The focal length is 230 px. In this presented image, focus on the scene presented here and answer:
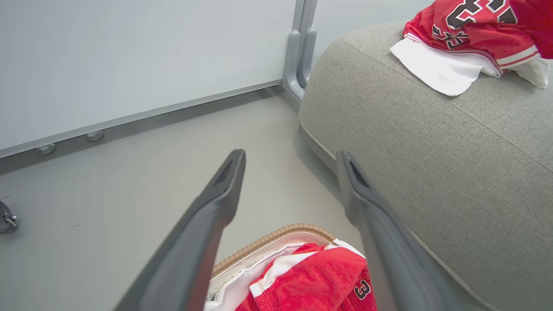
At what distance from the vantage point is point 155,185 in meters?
0.46

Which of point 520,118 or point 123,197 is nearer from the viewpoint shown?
point 520,118

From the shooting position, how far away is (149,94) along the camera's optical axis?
532 millimetres

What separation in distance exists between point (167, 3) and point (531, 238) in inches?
26.22

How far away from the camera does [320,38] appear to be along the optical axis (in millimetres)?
703

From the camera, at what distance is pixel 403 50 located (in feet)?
1.15

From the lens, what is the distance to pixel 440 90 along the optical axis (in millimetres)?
308

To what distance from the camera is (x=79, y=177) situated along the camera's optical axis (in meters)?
0.44

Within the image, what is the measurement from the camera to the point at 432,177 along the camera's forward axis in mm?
318

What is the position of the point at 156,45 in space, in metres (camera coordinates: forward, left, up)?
(0.464, 0.248, 0.228)

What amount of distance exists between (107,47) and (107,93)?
0.10 m

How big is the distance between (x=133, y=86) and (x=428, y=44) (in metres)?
0.59

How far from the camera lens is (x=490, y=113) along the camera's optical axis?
281 millimetres

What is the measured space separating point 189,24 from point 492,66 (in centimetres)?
55.1

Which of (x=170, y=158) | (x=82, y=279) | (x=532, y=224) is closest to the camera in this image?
(x=532, y=224)

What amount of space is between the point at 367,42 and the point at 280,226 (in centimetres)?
37.6

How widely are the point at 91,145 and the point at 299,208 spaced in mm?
464

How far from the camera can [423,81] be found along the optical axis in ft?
1.05

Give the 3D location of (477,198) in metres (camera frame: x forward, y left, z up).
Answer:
(0.283, -0.262, -0.057)

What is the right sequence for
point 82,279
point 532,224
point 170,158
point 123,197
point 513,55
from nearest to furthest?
point 532,224 < point 513,55 < point 82,279 < point 123,197 < point 170,158

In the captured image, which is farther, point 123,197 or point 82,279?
point 123,197

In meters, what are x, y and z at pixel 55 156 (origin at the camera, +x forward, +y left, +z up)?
(0.452, 0.443, -0.002)

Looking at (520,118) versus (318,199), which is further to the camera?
(318,199)
